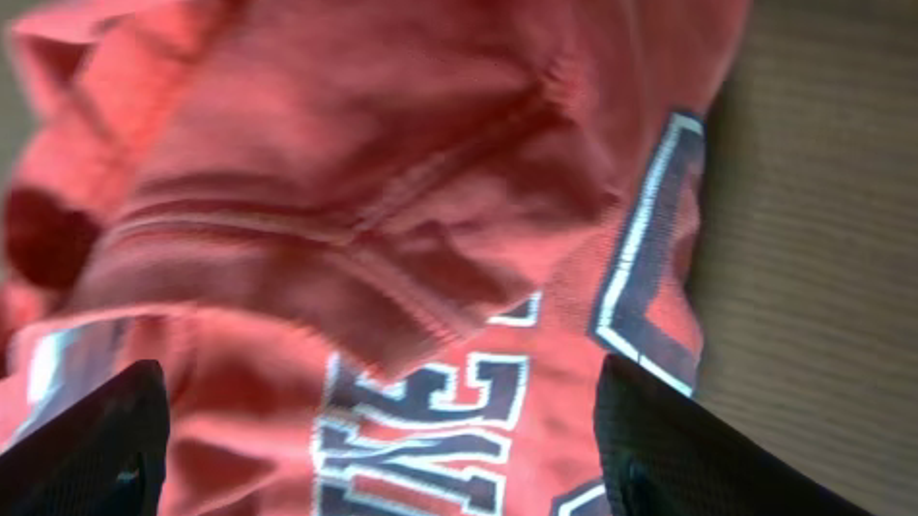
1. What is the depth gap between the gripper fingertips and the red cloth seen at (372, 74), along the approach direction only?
0.044m.
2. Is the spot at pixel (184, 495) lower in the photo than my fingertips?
Yes.
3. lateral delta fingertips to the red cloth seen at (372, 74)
Left 0.001m.
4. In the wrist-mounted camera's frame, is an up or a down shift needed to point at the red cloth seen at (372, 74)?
Up.
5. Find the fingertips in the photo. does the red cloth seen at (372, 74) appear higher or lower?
Higher.
